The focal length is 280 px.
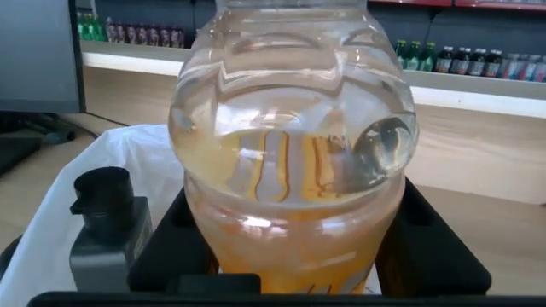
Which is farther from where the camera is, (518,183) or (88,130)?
(88,130)

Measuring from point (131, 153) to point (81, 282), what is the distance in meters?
0.107

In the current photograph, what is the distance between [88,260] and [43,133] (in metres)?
0.492

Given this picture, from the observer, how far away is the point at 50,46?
1.177 ft

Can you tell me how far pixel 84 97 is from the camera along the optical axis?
38.2 centimetres

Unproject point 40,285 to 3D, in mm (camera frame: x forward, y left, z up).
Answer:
(173, 144, -82)

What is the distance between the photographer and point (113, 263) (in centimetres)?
16.5

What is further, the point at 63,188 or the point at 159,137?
the point at 159,137

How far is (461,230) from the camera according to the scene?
36.3cm

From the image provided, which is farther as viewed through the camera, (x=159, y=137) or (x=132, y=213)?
(x=159, y=137)

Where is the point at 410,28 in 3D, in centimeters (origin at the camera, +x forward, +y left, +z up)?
(146.7, -73.1, 65.9)

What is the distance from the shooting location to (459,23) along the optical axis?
4.722 ft

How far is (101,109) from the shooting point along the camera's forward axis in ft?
1.669

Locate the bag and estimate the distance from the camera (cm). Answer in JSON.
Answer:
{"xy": [94, 153], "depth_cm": 22.2}

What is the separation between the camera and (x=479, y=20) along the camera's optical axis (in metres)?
1.417

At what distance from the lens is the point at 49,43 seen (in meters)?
0.358

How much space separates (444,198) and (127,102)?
54.9 centimetres

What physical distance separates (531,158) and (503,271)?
0.665 feet

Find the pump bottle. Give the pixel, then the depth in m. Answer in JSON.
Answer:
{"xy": [107, 230], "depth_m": 0.170}
